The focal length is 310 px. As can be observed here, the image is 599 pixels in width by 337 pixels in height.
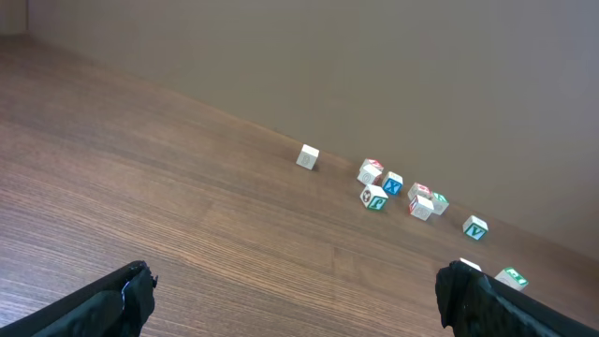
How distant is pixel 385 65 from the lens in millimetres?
550

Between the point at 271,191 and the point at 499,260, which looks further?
the point at 499,260

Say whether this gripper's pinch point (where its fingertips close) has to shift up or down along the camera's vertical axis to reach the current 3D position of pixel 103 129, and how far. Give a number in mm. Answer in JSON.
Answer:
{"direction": "up", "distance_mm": 89}

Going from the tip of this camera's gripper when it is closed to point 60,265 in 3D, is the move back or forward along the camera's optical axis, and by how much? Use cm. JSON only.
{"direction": "forward", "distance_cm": 14.7}

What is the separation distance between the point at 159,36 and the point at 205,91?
0.12 m

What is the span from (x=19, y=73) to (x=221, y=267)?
44.2 centimetres

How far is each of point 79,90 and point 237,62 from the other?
0.848ft

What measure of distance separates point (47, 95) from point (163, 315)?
384 millimetres

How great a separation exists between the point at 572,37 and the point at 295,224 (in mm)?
564

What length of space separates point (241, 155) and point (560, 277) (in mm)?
642

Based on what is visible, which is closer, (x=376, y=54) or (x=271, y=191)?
(x=271, y=191)

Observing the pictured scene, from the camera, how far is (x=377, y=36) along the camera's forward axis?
528 mm

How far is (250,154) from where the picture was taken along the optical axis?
0.51m

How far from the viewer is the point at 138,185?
1.149ft

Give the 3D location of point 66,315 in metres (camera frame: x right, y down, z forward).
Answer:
(-0.048, 0.030, 0.062)

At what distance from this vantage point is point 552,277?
56.5cm

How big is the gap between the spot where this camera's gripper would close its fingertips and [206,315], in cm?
20.0

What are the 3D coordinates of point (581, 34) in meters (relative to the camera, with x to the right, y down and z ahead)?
(0.472, -0.228, 0.508)

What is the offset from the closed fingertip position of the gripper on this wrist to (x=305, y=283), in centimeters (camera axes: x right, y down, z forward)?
(0.6, 8.8, 23.1)

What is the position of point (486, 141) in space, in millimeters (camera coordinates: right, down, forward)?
(373, -56, 608)

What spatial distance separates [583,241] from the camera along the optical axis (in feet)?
2.33

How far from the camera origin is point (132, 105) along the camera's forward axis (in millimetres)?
497

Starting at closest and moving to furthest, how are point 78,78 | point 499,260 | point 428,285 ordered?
point 428,285, point 78,78, point 499,260

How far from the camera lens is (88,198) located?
1.008 feet

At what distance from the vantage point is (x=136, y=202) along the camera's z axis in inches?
12.92

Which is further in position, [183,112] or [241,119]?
[241,119]

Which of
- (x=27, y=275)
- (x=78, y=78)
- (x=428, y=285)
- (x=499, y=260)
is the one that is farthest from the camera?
(x=499, y=260)
